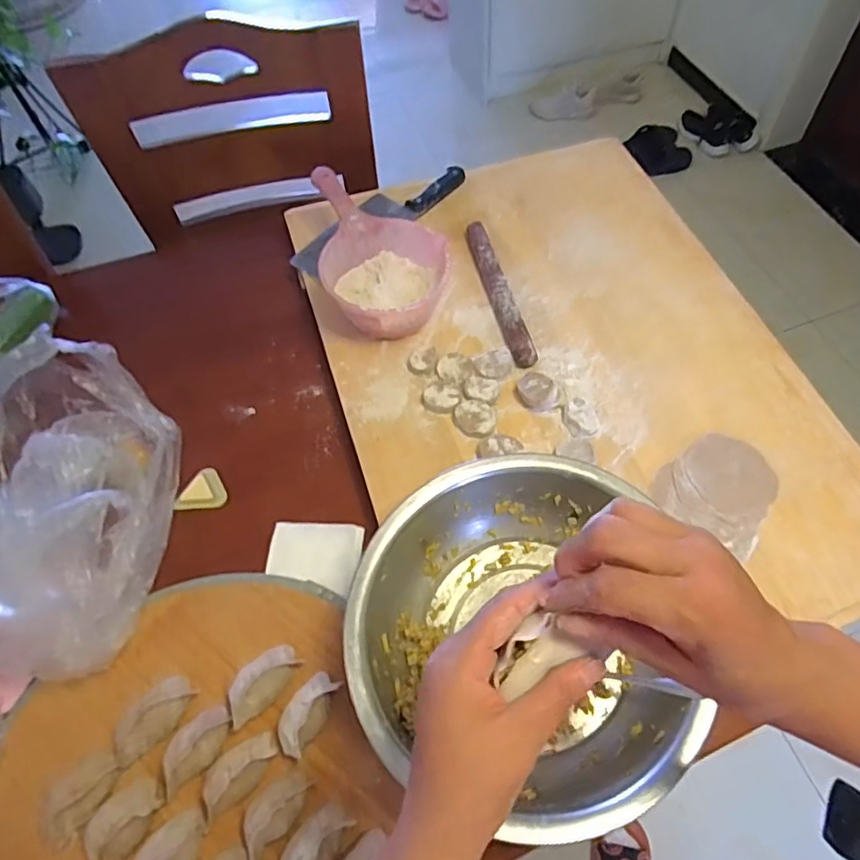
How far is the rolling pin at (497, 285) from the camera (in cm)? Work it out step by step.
Endpoints: (469, 223), (529, 367)
Physical size ~ 20.6 cm
Size in pixels = sqrt((529 - 469)**2 + (367 - 223)**2) = 156 px
Focal length ~ 600 px
Depth = focal length * physical size / size in pixels = 600 * 20.6 / 156 = 79.2 cm
